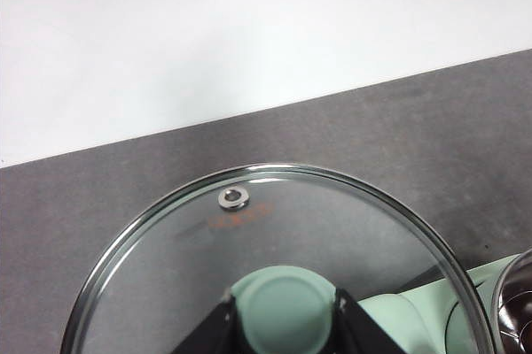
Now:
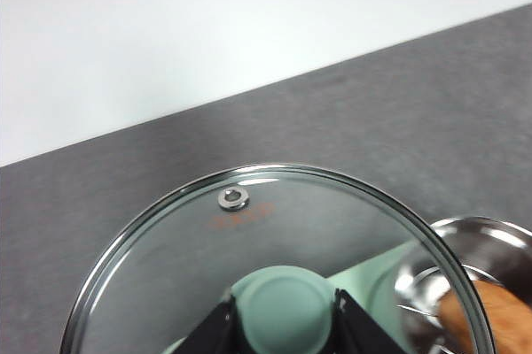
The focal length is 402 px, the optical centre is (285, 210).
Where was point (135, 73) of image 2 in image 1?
[225, 69]
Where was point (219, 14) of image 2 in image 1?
[316, 18]
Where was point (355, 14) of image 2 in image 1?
[443, 28]
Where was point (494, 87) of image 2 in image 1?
out of view
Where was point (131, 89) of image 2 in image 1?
[218, 85]
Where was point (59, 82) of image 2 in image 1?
[155, 72]
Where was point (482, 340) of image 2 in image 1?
moved
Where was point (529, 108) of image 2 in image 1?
out of view
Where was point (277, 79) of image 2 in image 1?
[353, 86]
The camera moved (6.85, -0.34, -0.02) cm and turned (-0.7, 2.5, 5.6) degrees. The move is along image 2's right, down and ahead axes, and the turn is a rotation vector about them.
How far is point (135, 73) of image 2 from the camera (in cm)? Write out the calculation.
Same point in image 1: (225, 69)
Lens distortion: small
Corrected for the turn = (225, 69) rotated by (0.7, -2.5, -5.6) degrees = (193, 70)
Disparity in x = 193 - 135 = 58 px
Pixels from centre = 193 - 285 = -92 px
Depth = (focal length * move right - pixels from centre * move ahead) / disparity = (402 * 6.85 - (-92) * (-0.02)) / 58 = (2753.7 - 1.84) / 58 = 2751.86 / 58 = 47.4 cm
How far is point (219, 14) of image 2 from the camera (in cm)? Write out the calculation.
Same point in image 1: (316, 18)
Lens distortion: small
Corrected for the turn = (316, 18) rotated by (0.7, -2.5, -5.6) degrees = (279, 11)
Disparity in x = 279 - 219 = 60 px
Pixels from centre = 279 - 285 = -6 px
Depth = (focal length * move right - pixels from centre * move ahead) / disparity = (402 * 6.85 - (-6) * (-0.02)) / 60 = (2753.7 - 0.12) / 60 = 2753.58 / 60 = 45.9 cm
